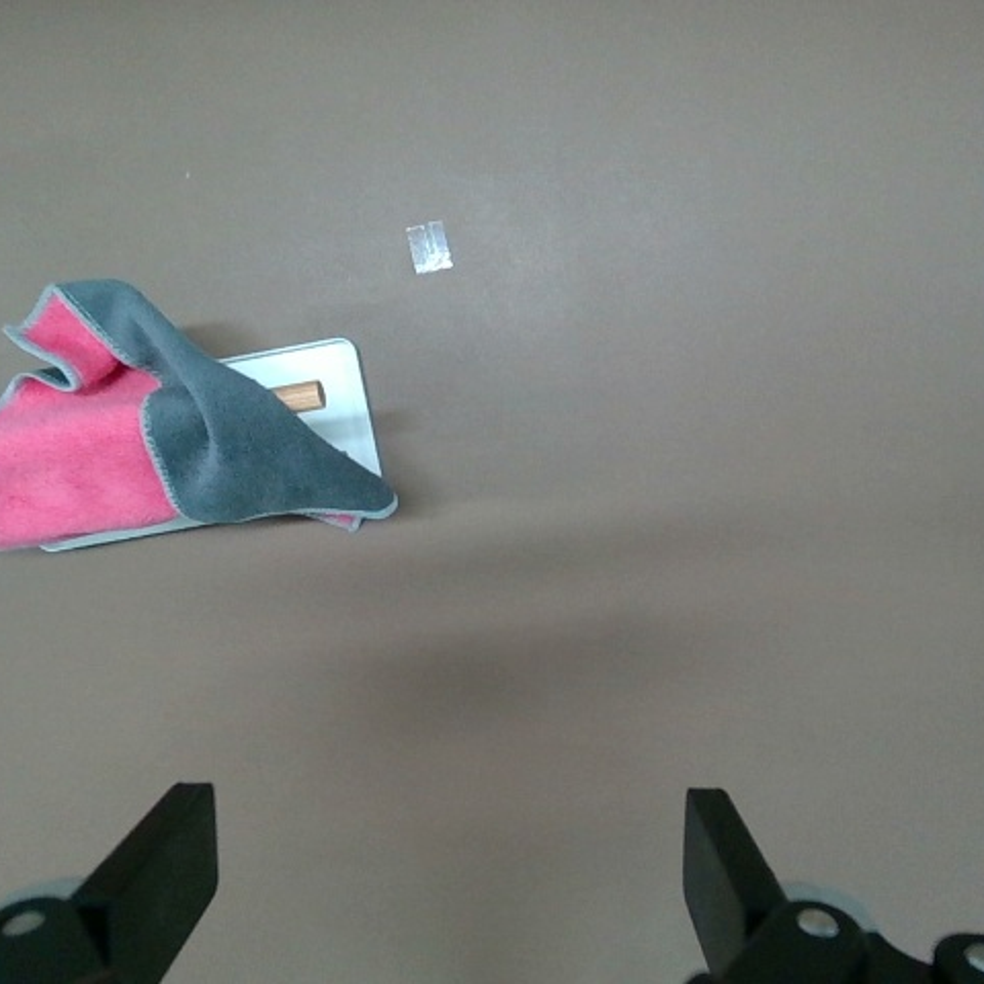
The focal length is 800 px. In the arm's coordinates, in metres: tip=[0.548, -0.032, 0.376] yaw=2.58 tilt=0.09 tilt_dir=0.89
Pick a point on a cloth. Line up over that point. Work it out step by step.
Cloth: at (136, 431)
Where the gripper would land: (495, 491)
Error right in the image ≈ -0.174 m
Error up in the image ≈ 0.057 m
Image right, in the arm's axes = (cos(yaw), sin(yaw)) = (cos(2.58), sin(2.58)) = (-0.846, 0.533)
Image up, in the arm's axes = (-sin(yaw), cos(yaw)) = (-0.533, -0.846)
Move = error right × image right + error up × image up = -0.174 × (-0.846, 0.533) + 0.057 × (-0.533, -0.846) = (0.117, -0.141) m
Goal = tip + move = (0.548, -0.032) + (0.117, -0.141) = (0.665, -0.173) m
Distance to move = √(0.117² + (-0.141)²) = 0.183 m
Already lined up (within 0.02 m)? 0.183 ≥ 0.02, so no
